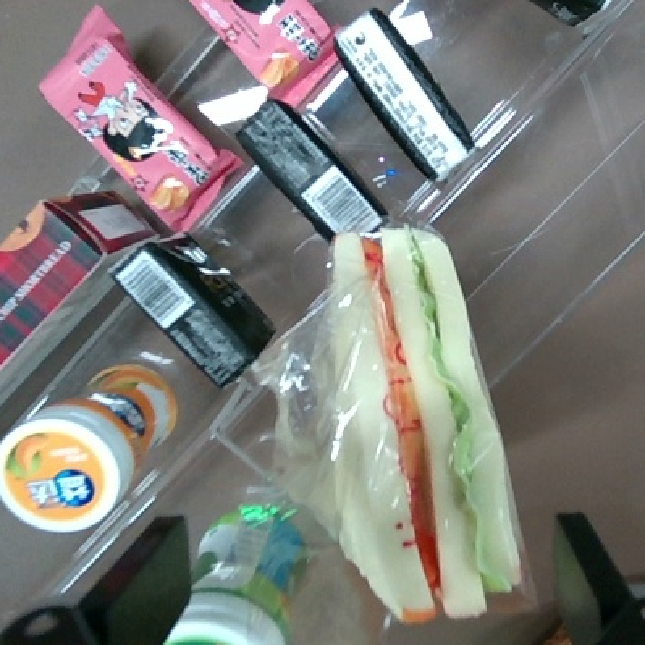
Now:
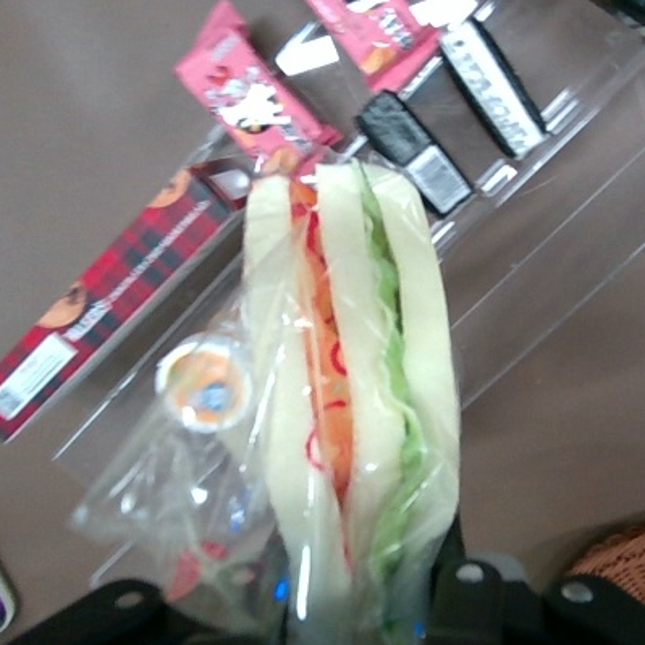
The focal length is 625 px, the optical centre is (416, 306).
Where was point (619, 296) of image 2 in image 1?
[577, 336]
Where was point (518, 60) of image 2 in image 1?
[449, 73]
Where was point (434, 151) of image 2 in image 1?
[335, 172]
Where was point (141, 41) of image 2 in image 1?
[13, 58]
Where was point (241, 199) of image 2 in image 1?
[121, 240]
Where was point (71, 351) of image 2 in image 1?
out of view
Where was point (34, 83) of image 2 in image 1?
out of view
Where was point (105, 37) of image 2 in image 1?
out of view
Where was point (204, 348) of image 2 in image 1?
moved
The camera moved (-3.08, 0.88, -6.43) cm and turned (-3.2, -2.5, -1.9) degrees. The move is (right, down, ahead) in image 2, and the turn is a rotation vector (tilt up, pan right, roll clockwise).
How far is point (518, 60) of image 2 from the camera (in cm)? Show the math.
Match in image 1: (449, 73)
Lens distortion: small
Corrected for the turn = (449, 73) rotated by (3.2, 2.5, 1.9) degrees = (486, 33)
Disparity in x = 486 - 518 = -32 px
Pixels from centre = 486 - 416 = 70 px
Depth = (focal length * move right - pixels from centre * move ahead) / disparity = (625 * (-3.08) - 70 * (-6.43)) / (-32) = (-1925 - (-450.1)) / (-32) = -1474.9 / (-32) = 46.1 cm
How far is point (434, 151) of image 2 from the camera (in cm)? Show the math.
Match in image 1: (335, 172)
Lens distortion: small
Corrected for the turn = (335, 172) rotated by (3.2, 2.5, 1.9) degrees = (367, 134)
Disparity in x = 367 - 434 = -67 px
Pixels from centre = 367 - 416 = -49 px
Depth = (focal length * move right - pixels from centre * move ahead) / disparity = (625 * (-3.08) - (-49) * (-6.43)) / (-67) = (-1925 - 315.07) / (-67) = -2240.07 / (-67) = 33.4 cm
